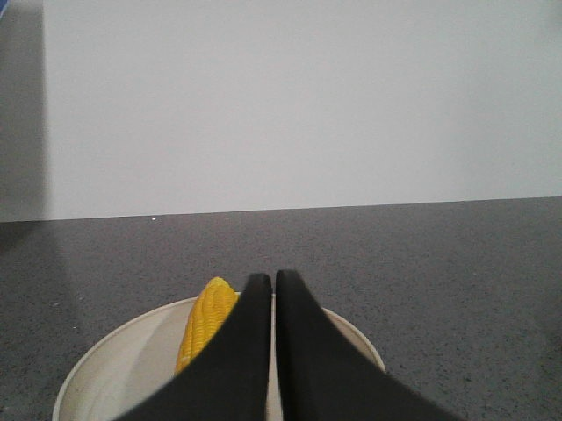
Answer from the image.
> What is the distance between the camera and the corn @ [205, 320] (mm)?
290 millimetres from the camera.
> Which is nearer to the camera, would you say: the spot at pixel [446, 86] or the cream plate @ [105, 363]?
The closer one is the cream plate @ [105, 363].
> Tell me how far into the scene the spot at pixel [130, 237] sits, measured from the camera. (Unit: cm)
57.6 centimetres from the camera.
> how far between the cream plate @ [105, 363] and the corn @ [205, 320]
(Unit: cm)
Straight line: 7.7 centimetres.
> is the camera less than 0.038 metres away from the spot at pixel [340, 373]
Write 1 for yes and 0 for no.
0
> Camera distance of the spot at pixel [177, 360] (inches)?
The camera is 11.9 inches from the spot at pixel [177, 360].
